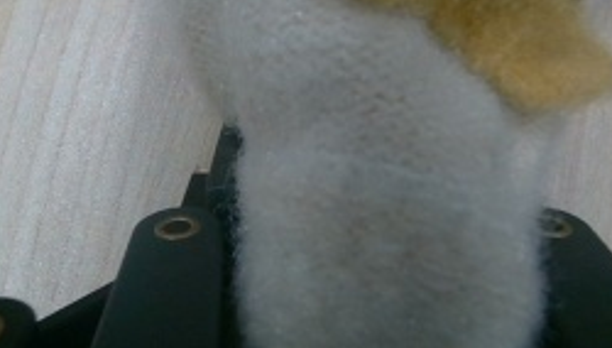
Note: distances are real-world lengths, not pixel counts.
Measured point to point, the point at (x=50, y=324) and the point at (x=272, y=87) are 0.04 m apart.
With the point at (x=50, y=324) set to zero depth, the point at (x=214, y=175) sits at 0.03 m.
The vector from the point at (x=490, y=263) to the point at (x=214, y=175) has a length of 0.05 m.
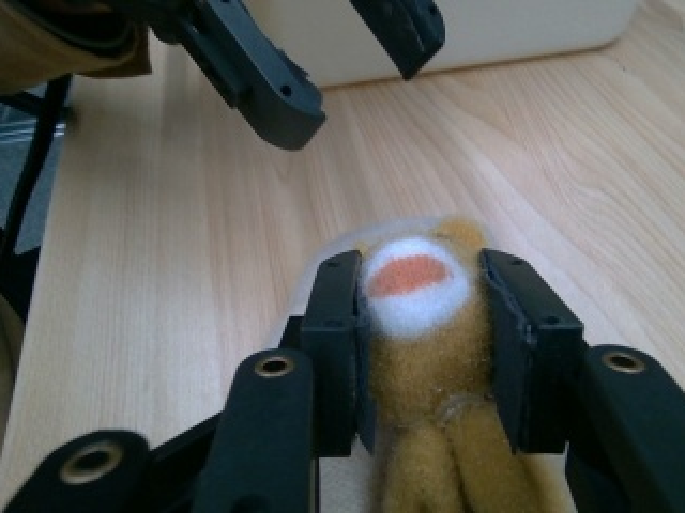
Measured point to point, the point at (x=540, y=122) and the point at (x=272, y=313) are 0.19 m apart.
With the point at (x=641, y=283) set to zero depth, the point at (x=540, y=122) sits at 0.07 m.
The vector from the point at (x=140, y=178) to the point at (x=148, y=311) has a length of 0.09 m.
